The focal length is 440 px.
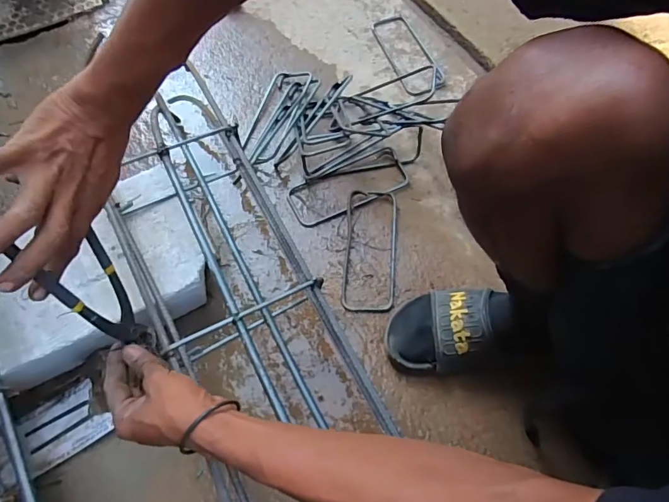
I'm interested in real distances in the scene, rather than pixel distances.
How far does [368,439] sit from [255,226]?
1.354 ft

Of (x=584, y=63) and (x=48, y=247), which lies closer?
(x=584, y=63)

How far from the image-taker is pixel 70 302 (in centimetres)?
36.9

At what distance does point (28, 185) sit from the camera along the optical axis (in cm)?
31.6

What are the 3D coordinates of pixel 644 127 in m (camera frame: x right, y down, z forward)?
(0.147, -0.059, 0.207)

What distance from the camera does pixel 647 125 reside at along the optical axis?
207 mm

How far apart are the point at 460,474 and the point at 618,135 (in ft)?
0.743

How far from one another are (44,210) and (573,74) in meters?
0.354

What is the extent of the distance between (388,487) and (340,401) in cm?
27.4

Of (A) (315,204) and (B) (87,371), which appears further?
(A) (315,204)

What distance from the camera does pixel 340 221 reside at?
2.202 feet

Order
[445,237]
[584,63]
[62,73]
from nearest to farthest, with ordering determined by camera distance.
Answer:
1. [584,63]
2. [445,237]
3. [62,73]

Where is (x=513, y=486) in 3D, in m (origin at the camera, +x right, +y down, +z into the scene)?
(0.112, 0.147, 0.273)

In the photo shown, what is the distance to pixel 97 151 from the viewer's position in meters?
0.352

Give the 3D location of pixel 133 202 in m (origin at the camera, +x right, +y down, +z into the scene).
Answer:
(-0.272, -0.065, 0.590)

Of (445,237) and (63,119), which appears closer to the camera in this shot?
(63,119)

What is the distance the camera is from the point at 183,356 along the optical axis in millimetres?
499

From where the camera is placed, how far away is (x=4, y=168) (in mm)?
312

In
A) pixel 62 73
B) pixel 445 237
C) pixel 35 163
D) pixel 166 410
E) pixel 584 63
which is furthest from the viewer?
pixel 62 73

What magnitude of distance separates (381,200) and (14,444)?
53.4 cm

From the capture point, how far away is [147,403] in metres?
0.372

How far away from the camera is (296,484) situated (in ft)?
1.037

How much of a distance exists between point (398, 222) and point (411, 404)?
0.265m
